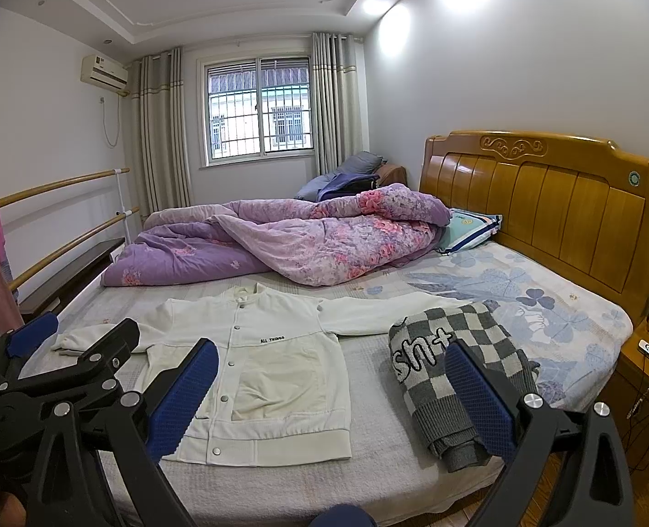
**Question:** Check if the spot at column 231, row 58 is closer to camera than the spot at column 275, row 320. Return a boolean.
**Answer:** False

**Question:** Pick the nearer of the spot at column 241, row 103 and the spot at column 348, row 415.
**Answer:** spot at column 348, row 415

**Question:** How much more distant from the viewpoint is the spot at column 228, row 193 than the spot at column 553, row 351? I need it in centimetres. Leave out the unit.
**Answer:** 274

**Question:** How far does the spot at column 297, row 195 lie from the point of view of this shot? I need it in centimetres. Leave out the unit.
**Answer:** 294

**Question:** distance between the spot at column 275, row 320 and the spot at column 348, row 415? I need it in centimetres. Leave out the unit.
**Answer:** 38

